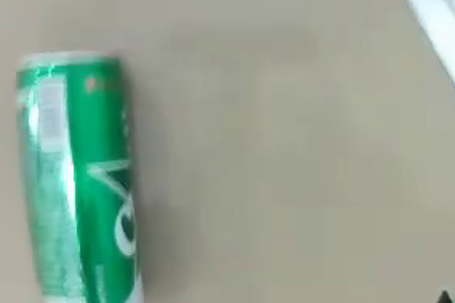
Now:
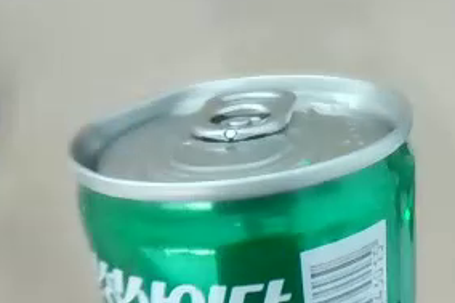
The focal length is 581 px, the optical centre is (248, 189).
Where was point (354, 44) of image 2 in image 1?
[337, 256]
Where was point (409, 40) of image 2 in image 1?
[393, 237]
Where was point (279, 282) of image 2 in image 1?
out of view
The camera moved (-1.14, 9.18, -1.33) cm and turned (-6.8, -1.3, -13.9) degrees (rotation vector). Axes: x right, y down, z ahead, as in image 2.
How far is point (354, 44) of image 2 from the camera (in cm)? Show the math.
Match in image 1: (337, 256)
Lens distortion: too large to triangulate
Estimated depth ~ 31.4 cm
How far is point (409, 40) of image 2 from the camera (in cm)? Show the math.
Match in image 1: (393, 237)
Lens distortion: too large to triangulate
Estimated depth ~ 31.1 cm
